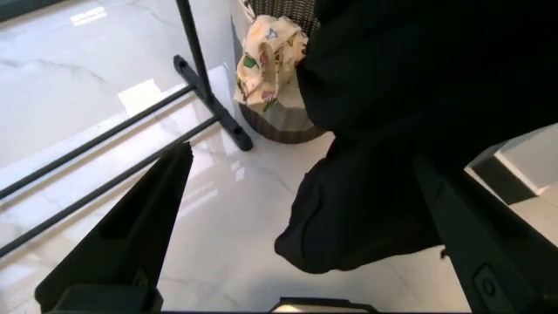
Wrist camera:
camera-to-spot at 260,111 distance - 47.7 centimeters
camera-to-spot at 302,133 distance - 76.7 centimeters
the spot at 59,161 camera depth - 74.2 centimeters
